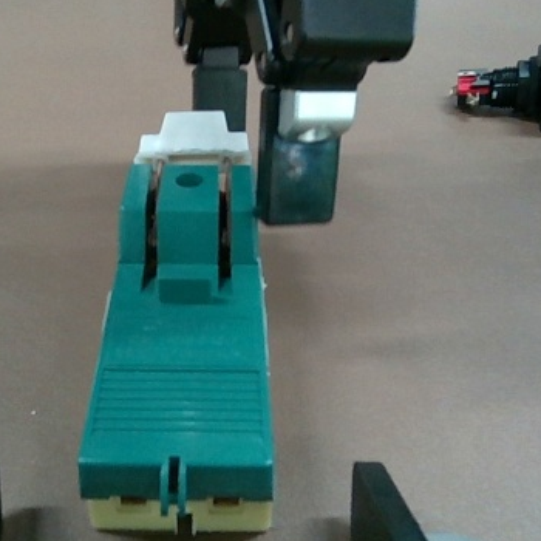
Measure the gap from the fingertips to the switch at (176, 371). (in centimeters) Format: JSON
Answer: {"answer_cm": 4.0}
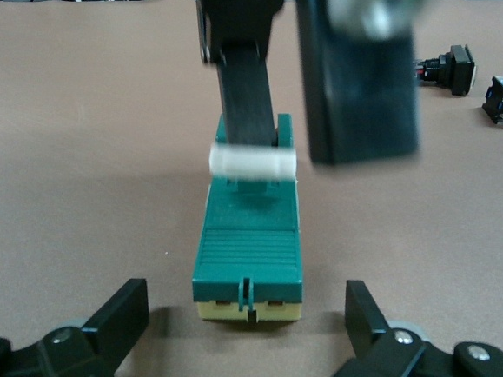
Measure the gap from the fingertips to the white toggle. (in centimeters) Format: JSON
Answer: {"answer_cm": 6.8}
